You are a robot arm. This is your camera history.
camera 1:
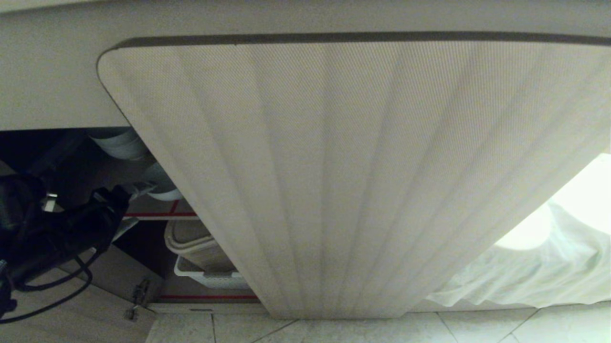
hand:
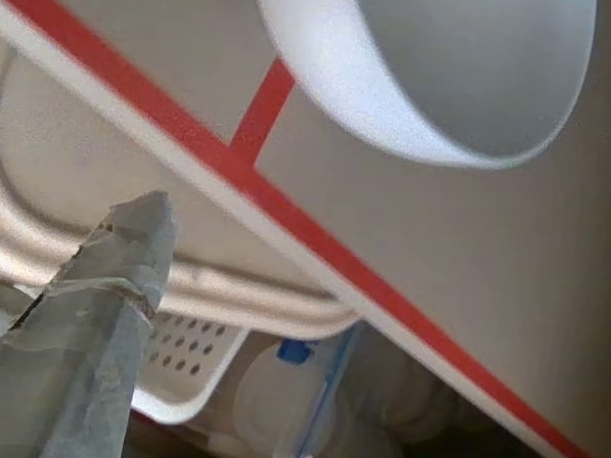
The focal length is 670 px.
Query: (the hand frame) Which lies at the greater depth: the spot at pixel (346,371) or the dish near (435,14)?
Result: That's the spot at pixel (346,371).
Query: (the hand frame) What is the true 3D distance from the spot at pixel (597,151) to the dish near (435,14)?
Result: It comes to 17.3 cm.
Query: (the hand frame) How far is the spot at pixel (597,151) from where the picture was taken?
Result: The depth is 32.9 cm.
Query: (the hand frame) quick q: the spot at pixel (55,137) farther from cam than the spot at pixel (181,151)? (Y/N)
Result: Y
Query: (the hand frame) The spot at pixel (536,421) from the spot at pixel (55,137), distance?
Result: roughly 24.1 cm
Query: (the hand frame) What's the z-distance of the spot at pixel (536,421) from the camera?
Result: It's roughly 30.1 cm from the lens.
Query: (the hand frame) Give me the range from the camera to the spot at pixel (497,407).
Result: 28.5 cm from the camera.
